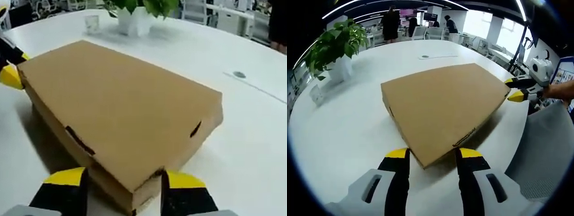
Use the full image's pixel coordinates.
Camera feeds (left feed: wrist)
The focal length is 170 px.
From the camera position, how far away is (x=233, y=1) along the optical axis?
13.016 ft

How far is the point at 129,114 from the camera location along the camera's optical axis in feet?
0.481

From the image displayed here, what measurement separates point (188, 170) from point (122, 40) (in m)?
0.558

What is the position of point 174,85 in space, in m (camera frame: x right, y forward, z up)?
(0.034, 0.184, 0.023)

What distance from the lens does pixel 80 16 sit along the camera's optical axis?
1.162m

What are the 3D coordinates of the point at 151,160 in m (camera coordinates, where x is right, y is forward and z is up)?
(0.006, 0.111, -0.035)

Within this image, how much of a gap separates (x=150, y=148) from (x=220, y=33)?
3.092 feet

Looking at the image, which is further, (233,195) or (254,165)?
(254,165)

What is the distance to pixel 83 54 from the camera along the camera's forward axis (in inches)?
10.12

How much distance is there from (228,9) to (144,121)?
10.900 feet

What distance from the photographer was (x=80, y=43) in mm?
299

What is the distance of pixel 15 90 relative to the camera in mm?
333

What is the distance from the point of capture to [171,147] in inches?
4.77

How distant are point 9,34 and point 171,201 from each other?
1347mm

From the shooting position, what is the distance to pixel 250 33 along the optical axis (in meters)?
2.416

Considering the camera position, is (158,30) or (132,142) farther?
(158,30)

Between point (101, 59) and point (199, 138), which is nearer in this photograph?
point (199, 138)
